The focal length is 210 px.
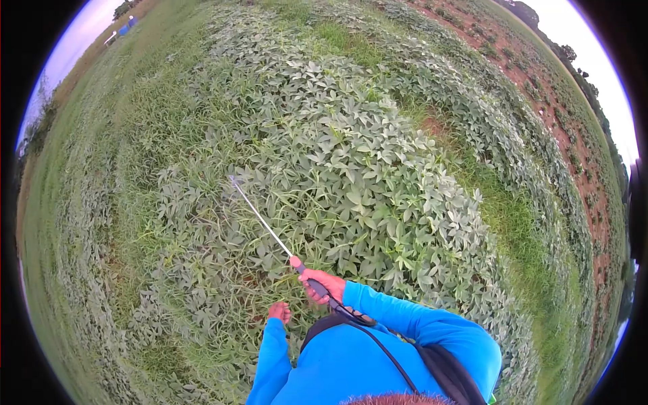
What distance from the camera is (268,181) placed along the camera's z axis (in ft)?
4.16

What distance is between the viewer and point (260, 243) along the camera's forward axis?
1.12 meters

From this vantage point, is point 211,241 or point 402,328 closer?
point 402,328

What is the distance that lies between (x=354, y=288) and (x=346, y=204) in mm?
770

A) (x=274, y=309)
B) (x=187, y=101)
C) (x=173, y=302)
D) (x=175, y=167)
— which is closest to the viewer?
(x=274, y=309)

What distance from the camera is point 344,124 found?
127.7 cm

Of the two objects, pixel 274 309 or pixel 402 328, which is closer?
pixel 402 328

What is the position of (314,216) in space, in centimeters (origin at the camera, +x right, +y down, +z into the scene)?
(-7.5, 2.5, 114.9)

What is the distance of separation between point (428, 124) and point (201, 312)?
7.453ft

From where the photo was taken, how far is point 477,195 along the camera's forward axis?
1340 mm

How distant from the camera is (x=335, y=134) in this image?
1191 millimetres

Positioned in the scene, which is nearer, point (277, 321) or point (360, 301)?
point (360, 301)

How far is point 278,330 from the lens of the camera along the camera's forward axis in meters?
0.57

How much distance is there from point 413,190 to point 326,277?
3.156 ft

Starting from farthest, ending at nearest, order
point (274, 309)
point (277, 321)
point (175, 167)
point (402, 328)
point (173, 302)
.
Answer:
point (175, 167) > point (173, 302) > point (274, 309) > point (277, 321) > point (402, 328)

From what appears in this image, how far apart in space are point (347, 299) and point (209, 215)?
1050 mm

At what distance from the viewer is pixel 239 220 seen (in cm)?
112.3

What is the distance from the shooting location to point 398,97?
1.63m

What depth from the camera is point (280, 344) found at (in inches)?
20.31

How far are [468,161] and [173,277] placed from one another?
94.52 inches

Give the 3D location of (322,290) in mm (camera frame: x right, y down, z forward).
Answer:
(-13, 184, 464)

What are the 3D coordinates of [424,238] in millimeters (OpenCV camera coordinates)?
(564, 160, 1116)

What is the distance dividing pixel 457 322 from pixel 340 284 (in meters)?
0.27
